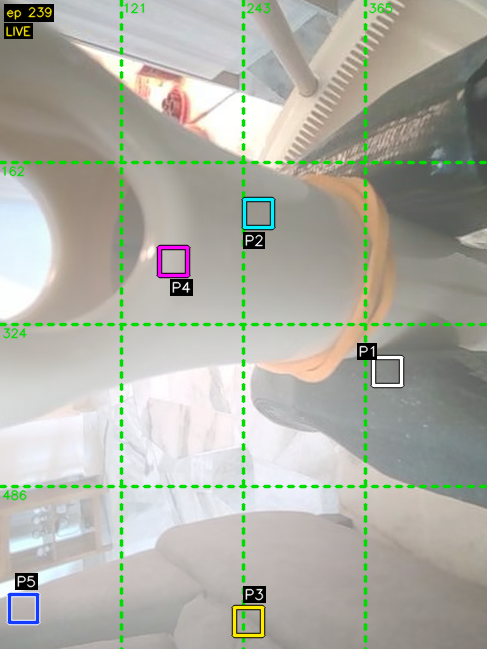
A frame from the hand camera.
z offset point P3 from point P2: 0.60 m
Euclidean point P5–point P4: 0.92 m
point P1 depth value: 0.07 m
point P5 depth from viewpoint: 0.78 m
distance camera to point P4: 0.06 m
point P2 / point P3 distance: 0.73 m
